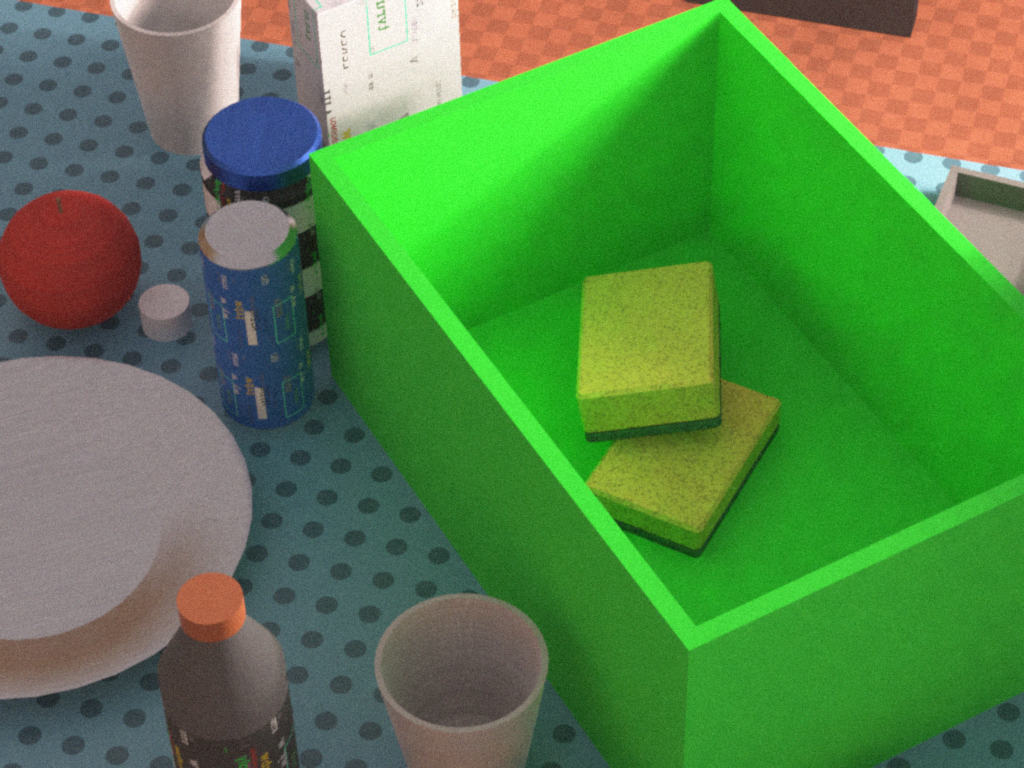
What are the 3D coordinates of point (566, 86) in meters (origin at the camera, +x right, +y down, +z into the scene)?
(0.030, -0.163, 1.431)

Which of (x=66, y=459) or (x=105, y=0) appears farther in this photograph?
(x=105, y=0)

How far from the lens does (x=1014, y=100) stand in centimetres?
292.0

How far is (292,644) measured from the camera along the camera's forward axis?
53.95 inches

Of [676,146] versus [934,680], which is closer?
[934,680]

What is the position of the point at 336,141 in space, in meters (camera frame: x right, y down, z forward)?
(-0.102, -0.141, 1.514)

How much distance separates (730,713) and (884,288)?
0.302 metres

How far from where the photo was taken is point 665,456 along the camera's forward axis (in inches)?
55.89

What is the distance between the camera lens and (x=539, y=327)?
1523mm

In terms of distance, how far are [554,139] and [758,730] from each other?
38.6cm

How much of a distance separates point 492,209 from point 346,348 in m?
0.113

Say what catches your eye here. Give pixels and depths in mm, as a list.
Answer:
- bottle [225,683]: 1189 mm
- cup [462,682]: 1318 mm

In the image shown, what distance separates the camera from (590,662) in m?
1.278

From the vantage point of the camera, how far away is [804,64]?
9.742 feet

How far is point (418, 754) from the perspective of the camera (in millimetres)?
1261

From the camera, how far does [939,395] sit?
1393 mm

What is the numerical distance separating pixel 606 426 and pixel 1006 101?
1621 millimetres

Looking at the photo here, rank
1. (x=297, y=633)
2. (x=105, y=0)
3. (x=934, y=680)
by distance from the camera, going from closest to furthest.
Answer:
(x=934, y=680) < (x=297, y=633) < (x=105, y=0)
